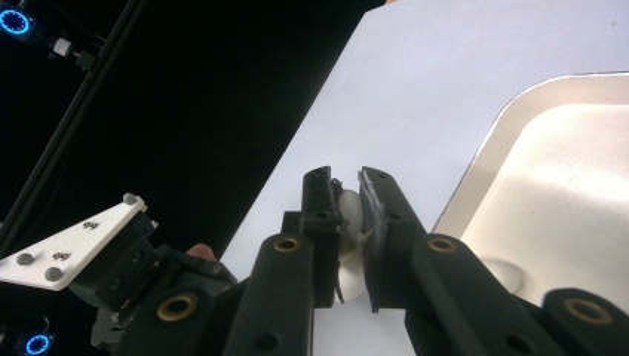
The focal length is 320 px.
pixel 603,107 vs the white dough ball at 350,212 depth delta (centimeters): 7.1
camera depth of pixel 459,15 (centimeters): 31.2
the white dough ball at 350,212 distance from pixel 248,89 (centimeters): 97.0
